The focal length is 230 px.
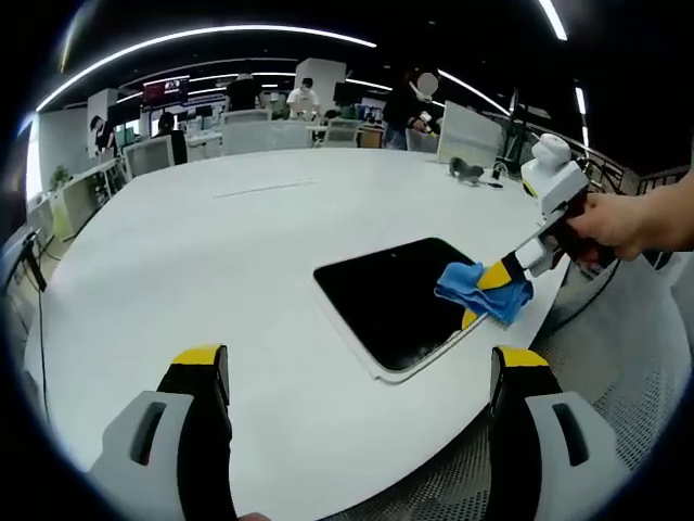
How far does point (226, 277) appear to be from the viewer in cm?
27.1

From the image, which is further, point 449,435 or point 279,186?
point 279,186

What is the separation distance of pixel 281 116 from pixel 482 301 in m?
3.953

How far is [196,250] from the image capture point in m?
0.313

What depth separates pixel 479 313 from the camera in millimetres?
252

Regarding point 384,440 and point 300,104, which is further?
point 300,104

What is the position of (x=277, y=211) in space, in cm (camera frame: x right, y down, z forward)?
(-16.4, -10.3, 44.9)

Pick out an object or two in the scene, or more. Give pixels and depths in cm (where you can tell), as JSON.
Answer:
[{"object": "flat dark mirror", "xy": [390, 295]}, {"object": "big white oval table", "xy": [195, 250], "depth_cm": 31.2}]

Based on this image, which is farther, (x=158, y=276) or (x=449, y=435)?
(x=158, y=276)

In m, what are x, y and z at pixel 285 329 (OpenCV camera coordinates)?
(-0.072, 0.069, 0.219)

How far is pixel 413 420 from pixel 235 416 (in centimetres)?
14.7

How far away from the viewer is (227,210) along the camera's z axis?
44.1 centimetres

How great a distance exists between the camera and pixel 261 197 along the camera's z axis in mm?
511

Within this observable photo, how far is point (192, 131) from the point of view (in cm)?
321.9

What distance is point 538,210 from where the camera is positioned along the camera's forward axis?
2.503 ft

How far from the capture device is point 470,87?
364.1 centimetres

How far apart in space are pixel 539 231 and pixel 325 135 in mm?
3185

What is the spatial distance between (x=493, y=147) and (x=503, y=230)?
129.8cm
